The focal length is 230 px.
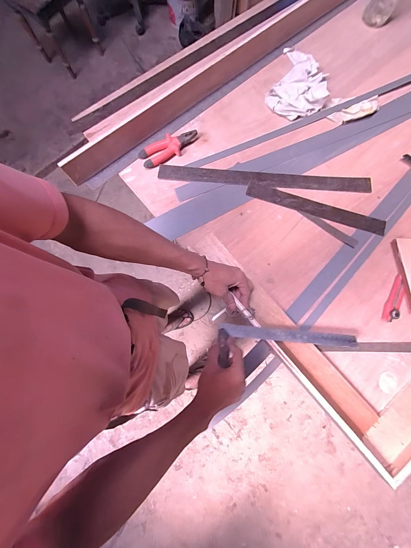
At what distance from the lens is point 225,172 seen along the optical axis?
64.6cm

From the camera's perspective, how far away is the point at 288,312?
55.3cm

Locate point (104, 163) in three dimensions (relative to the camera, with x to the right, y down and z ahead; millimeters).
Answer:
(-278, -306, 626)

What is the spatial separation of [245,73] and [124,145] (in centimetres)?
47.2

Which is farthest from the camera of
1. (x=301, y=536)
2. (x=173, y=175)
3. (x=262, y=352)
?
(x=301, y=536)

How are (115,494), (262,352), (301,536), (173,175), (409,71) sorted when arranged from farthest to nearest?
(301,536)
(409,71)
(173,175)
(262,352)
(115,494)

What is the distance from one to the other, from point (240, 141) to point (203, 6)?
6.273 feet

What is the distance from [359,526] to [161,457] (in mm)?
1560

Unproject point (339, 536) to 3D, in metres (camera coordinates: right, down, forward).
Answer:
(0.692, 1.353, 1.170)

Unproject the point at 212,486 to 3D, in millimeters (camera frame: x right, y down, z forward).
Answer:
(36, 1108, 1180)

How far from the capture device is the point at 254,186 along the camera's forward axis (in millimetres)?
634

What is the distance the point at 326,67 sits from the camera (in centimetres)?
73.5

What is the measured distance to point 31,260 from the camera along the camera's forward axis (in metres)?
0.243

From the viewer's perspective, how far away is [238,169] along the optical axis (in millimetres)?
649

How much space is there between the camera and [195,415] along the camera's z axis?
0.397 m

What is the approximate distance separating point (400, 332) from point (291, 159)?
53.2cm

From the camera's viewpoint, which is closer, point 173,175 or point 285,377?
point 173,175

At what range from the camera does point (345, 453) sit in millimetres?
1251

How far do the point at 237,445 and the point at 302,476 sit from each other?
0.369m

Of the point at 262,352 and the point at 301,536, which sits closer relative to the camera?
the point at 262,352

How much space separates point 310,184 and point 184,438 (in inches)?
26.56

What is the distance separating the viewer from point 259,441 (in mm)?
1240
